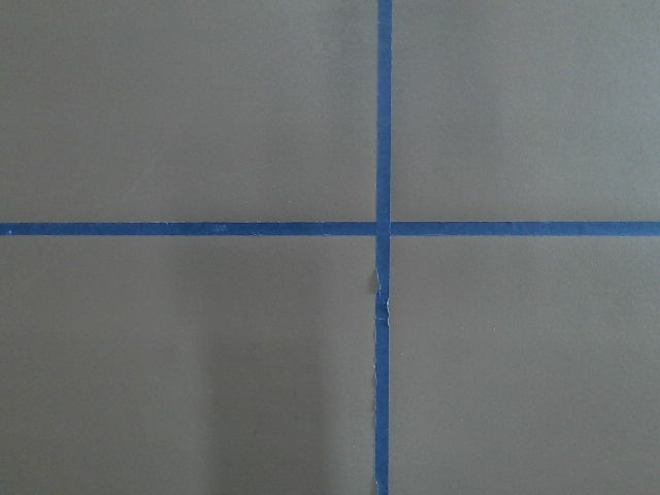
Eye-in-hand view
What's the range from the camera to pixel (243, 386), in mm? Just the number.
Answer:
358
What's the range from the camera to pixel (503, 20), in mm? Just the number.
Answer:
343
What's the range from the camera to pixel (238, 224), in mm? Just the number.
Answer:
358
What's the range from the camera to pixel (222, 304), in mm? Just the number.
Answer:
359
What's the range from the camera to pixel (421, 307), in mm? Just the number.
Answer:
348
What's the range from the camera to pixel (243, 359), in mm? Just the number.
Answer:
358
